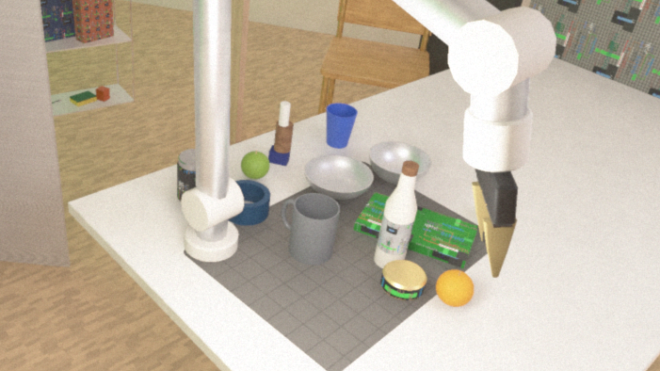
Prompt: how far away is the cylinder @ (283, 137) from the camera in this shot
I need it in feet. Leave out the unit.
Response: 5.0

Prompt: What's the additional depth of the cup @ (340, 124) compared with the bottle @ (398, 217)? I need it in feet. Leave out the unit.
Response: 1.3

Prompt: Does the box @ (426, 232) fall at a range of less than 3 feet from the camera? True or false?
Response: False.

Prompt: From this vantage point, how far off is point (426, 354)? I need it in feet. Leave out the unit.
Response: 3.7

